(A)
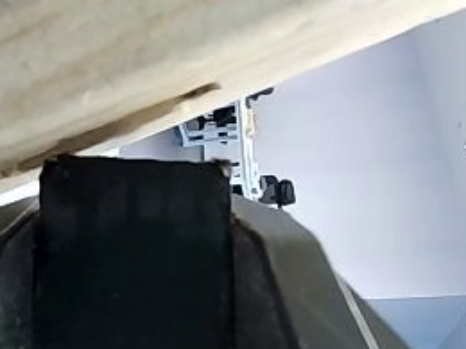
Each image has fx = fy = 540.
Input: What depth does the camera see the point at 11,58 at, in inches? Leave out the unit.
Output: 2.8
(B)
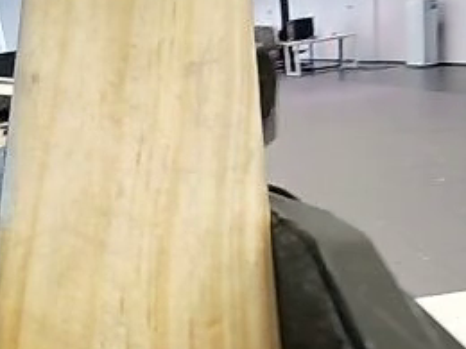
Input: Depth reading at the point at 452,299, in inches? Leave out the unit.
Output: 30.2
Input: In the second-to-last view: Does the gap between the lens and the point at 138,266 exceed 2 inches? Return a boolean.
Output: True
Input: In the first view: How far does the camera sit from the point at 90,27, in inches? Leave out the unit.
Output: 2.9
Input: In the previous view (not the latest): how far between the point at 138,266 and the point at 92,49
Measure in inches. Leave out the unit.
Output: 1.3
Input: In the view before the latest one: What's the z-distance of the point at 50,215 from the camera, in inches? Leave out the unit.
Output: 3.3
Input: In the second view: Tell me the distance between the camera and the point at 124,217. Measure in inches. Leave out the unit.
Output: 3.1
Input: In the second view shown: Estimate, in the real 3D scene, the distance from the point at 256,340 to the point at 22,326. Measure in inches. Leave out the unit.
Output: 1.3
